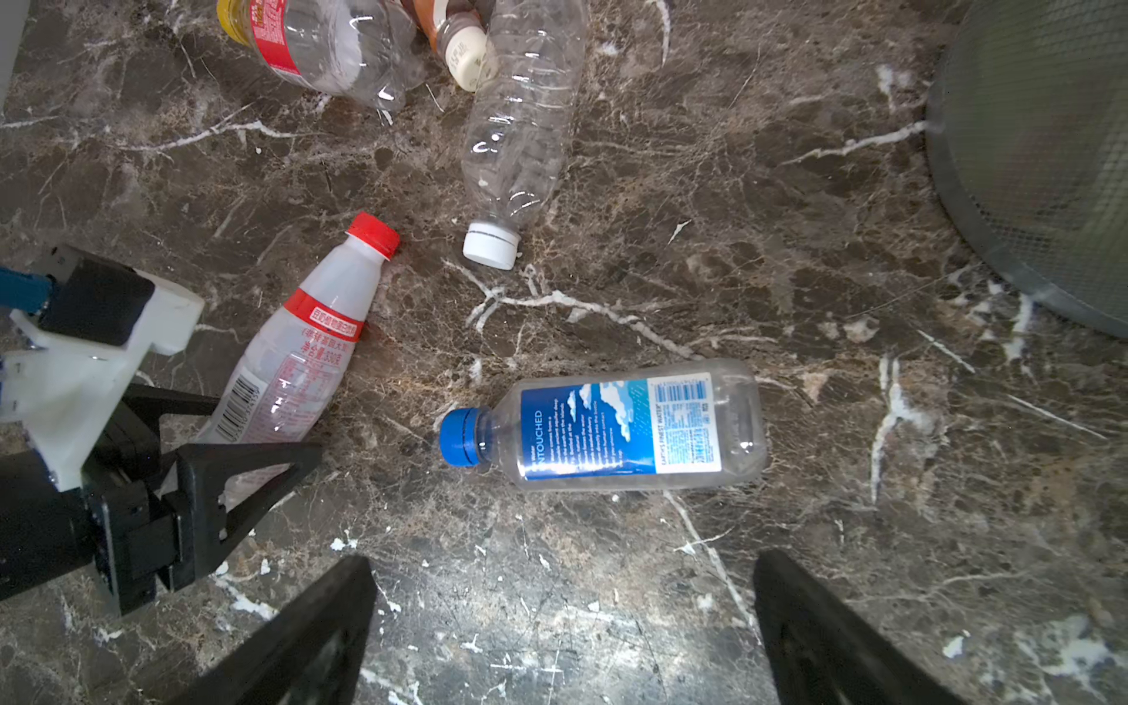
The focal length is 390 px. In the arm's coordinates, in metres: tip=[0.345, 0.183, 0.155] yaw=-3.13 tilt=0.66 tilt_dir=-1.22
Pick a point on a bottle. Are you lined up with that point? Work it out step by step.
Bottle: at (660, 427)
Where the gripper would land if lowered straight down: (610, 493)
Error right in the picture ~ 0.024 m
Error up in the picture ~ 0.030 m
Picture right, in the arm's axes = (cos(yaw), sin(yaw)) = (cos(-3.13), sin(-3.13)) = (-1.000, -0.012)
Picture up, in the arm's axes = (-sin(yaw), cos(yaw)) = (0.012, -1.000)
Move = error right * picture right + error up * picture up = 0.024 * (-1.000, -0.012) + 0.030 * (0.012, -1.000) = (-0.024, -0.030) m
New position = tip + move = (0.345, 0.183) + (-0.024, -0.030) = (0.321, 0.153) m
Length of the move = sqrt((-0.024)**2 + (-0.030)**2) = 0.038 m
Lined up (within 0.02 m)? 0.038 >= 0.02, so no
